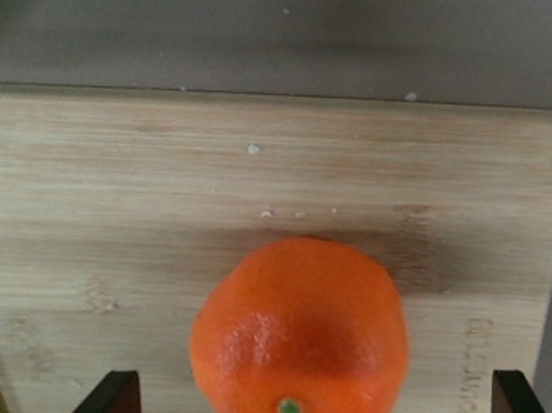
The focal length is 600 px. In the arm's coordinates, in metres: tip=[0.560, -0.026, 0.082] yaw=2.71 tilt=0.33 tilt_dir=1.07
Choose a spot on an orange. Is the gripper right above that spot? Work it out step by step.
Orange: pixel (297, 337)
Spot straight below the gripper: (321, 349)
Offset right in the picture ≈ -0.007 m
Offset up in the picture ≈ 0.002 m
Picture right, in the arm's axes = (cos(yaw), sin(yaw)) = (cos(2.71), sin(2.71)) = (-0.908, 0.418)
Picture up, in the arm's axes = (-sin(yaw), cos(yaw)) = (-0.418, -0.908)
Move = offset right × picture right + offset up × picture up = -0.007 × (-0.908, 0.418) + 0.002 × (-0.418, -0.908) = (0.006, -0.005) m
Target = tip + move = (0.560, -0.026) + (0.006, -0.005) = (0.566, -0.031) m
Length of the move = √(0.006² + (-0.005)²) = 0.008 m
Lined up (within 0.02 m)? 0.008 < 0.02, so yes
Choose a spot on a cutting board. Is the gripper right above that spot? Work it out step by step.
Cutting board: pixel (102, 206)
Spot straight below the gripper: (321, 349)
Offset right in the picture ≈ -0.084 m
Offset up in the picture ≈ 0.018 m
Picture right, in the arm's axes = (cos(yaw), sin(yaw)) = (cos(2.71), sin(2.71)) = (-0.908, 0.418)
Picture up, in the arm's axes = (-sin(yaw), cos(yaw)) = (-0.418, -0.908)
Move = offset right × picture right + offset up × picture up = -0.084 × (-0.908, 0.418) + 0.018 × (-0.418, -0.908) = (0.069, -0.051) m
Target = tip + move = (0.560, -0.026) + (0.069, -0.051) = (0.629, -0.077) m
Length of the move = √(0.069² + (-0.051)²) = 0.086 m
Lined up (within 0.02 m)? 0.086 ≥ 0.02, so no
